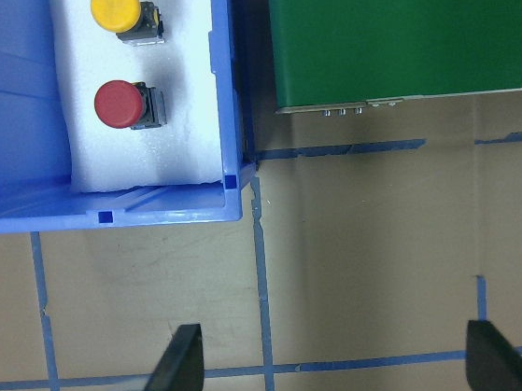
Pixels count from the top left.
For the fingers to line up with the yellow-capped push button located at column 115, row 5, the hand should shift 156 millimetres to the left.
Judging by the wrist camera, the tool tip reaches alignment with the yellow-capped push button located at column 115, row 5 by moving up.
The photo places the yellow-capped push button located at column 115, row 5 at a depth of 340 millimetres.
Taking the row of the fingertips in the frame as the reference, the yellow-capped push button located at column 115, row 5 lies above it.
